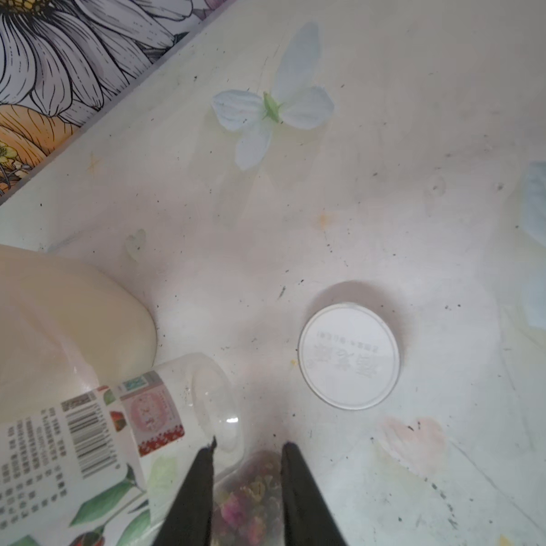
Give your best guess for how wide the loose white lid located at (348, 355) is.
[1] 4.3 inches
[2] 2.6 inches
[2]

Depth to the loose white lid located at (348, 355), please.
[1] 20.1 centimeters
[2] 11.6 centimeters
[1]

